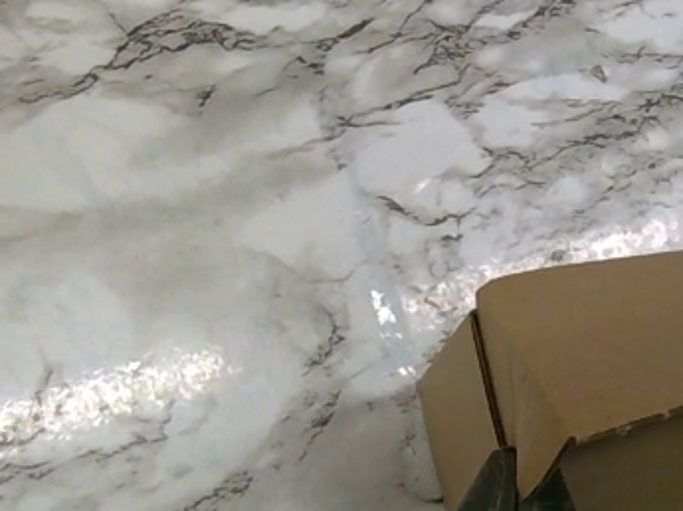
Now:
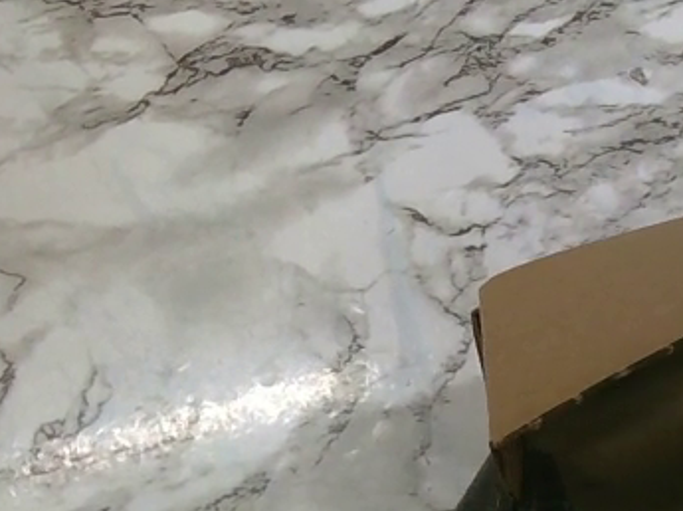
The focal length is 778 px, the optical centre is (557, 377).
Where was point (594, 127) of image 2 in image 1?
[560, 121]
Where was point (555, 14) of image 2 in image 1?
[519, 8]
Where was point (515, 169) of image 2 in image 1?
[487, 160]
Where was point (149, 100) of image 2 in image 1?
[97, 74]
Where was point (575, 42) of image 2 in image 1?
[538, 37]
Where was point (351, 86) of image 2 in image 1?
[319, 69]
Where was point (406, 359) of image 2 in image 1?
[388, 350]
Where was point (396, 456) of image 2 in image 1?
[382, 448]
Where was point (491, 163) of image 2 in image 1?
[464, 153]
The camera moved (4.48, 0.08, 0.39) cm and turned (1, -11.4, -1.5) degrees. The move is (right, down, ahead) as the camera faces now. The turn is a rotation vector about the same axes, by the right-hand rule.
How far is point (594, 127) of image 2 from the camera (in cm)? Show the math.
In image 1: (560, 121)
Lens distortion: small
Without the rotation = (560, 121) rotated by (-1, 11.4, 1.5) degrees = (723, 133)
Shift in x = 723 - 594 = 129 px
Pixels from centre = 723 - 557 = 166 px
Depth = (focal length * move right - pixels from centre * move ahead) / shift = (778 * 4.48 - 166 * 0.39) / 129 = (3485.44 - 64.74) / 129 = 3420.7 / 129 = 26.5 cm
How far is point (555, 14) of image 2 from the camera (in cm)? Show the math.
In image 1: (519, 8)
Lens distortion: small
Without the rotation = (519, 8) rotated by (-1, 11.4, 1.5) degrees = (684, 22)
Shift in x = 684 - 555 = 129 px
Pixels from centre = 684 - 557 = 127 px
Depth = (focal length * move right - pixels from centre * move ahead) / shift = (778 * 4.48 - 127 * 0.39) / 129 = (3485.44 - 49.53) / 129 = 3435.91 / 129 = 26.6 cm
